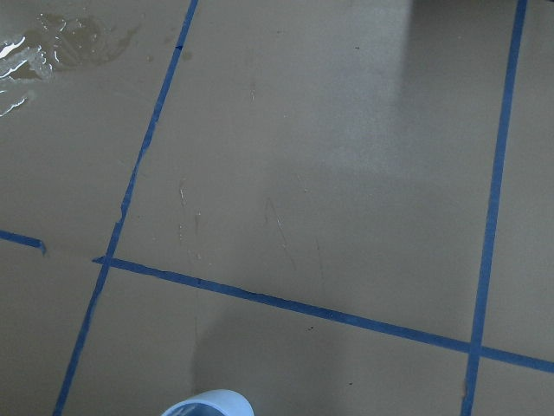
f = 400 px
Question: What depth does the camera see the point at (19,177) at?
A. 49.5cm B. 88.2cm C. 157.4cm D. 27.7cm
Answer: A

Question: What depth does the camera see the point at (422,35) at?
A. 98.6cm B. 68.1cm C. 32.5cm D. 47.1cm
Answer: D

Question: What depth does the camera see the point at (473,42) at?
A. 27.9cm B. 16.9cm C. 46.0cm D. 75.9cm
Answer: C

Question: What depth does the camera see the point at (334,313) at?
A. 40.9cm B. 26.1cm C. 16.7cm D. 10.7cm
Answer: A

